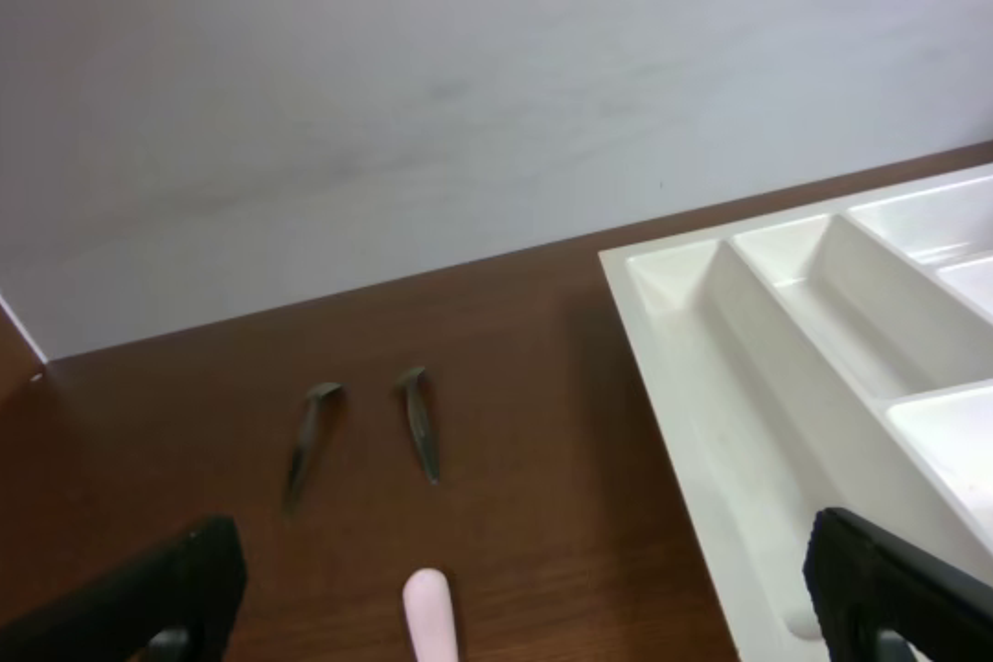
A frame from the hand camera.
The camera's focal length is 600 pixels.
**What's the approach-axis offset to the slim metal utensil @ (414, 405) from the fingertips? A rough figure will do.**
289 mm.

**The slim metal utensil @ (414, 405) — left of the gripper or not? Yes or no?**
Yes.

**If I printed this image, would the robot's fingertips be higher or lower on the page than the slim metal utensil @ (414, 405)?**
Lower.

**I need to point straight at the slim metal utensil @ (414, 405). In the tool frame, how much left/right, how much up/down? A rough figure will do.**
Left: 82 mm / down: 162 mm.

